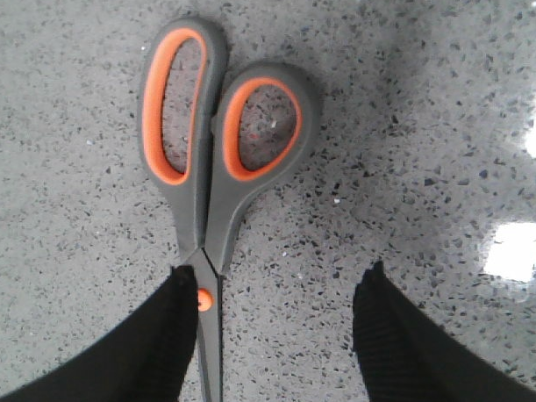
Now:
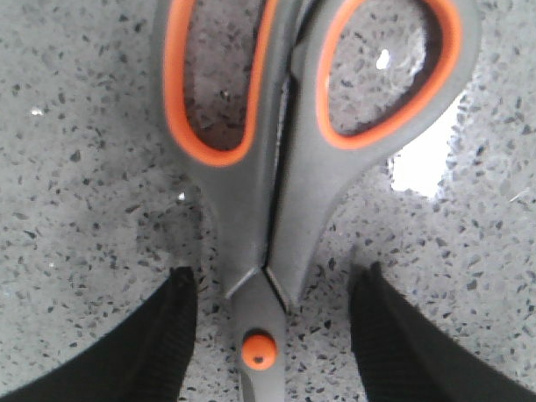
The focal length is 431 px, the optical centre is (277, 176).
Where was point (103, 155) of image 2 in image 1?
[122, 171]
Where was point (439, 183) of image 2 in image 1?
[312, 205]
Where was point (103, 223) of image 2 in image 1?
[123, 211]
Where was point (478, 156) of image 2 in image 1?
[335, 189]
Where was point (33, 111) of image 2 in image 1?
[87, 143]
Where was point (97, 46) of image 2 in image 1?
[118, 107]
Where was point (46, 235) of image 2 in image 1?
[95, 215]
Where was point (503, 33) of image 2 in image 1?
[347, 109]
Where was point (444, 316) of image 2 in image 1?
[319, 293]
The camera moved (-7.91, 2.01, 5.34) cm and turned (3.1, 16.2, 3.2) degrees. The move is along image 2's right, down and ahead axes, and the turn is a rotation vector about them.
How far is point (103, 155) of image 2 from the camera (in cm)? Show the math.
Same point in image 1: (122, 171)
Lens distortion: small
Without the rotation = (122, 171) rotated by (-3.1, -16.2, -3.2) degrees = (-36, 209)
Shift in x = -36 - 103 = -139 px
Pixels from centre = -36 - 277 = -313 px
Depth = (focal length * move right - pixels from centre * move ahead) / shift = (431 * (-7.91) - (-313) * 5.34) / (-139) = (-3409.21 - (-1671.42)) / (-139) = -1737.79 / (-139) = 12.5 cm
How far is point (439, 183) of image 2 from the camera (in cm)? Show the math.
Same point in image 1: (312, 205)
Lens distortion: small
Without the rotation = (312, 205) rotated by (-3.1, -16.2, -3.2) degrees = (191, 231)
Shift in x = 191 - 439 = -248 px
Pixels from centre = 191 - 277 = -86 px
Depth = (focal length * move right - pixels from centre * move ahead) / shift = (431 * (-7.91) - (-86) * 5.34) / (-248) = (-3409.21 - (-459.24)) / (-248) = -2949.97 / (-248) = 11.9 cm
